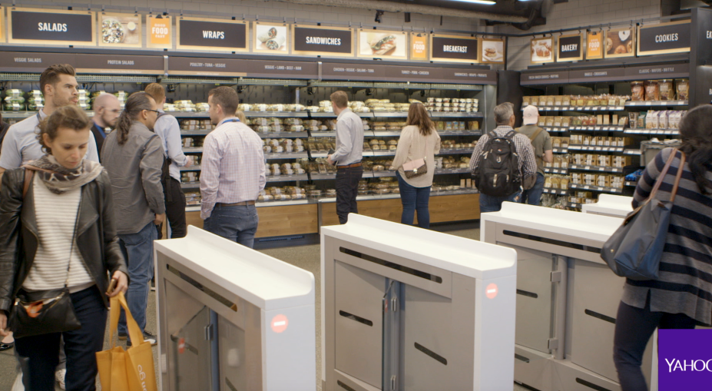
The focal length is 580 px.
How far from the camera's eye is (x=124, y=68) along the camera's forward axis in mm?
6356

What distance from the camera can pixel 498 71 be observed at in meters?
8.72

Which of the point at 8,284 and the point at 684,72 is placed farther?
the point at 684,72

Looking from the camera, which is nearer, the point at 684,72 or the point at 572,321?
the point at 572,321

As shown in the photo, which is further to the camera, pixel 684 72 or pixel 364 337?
pixel 684 72

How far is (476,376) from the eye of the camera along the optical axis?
216 centimetres

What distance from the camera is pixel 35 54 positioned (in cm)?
608

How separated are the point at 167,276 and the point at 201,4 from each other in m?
6.36

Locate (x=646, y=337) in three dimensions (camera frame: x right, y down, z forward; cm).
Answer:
(117, 57, 234)

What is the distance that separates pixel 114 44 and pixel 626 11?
713 cm

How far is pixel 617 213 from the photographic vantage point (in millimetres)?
3456

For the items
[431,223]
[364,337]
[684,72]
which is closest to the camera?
[364,337]

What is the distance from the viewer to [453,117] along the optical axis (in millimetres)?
8813

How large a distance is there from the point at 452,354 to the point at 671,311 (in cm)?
85

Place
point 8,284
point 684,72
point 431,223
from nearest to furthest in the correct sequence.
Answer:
point 8,284 → point 684,72 → point 431,223

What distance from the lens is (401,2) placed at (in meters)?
8.57

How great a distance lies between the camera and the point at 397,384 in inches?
108

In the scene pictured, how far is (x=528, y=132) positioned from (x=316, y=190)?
2.86 metres

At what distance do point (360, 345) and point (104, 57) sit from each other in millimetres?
4927

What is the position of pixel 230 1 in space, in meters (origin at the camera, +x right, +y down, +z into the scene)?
(-1.79, -2.76, 8.24)

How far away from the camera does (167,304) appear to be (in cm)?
267

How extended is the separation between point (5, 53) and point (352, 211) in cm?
394

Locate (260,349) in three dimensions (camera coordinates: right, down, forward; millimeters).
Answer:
(-292, 474, 1783)
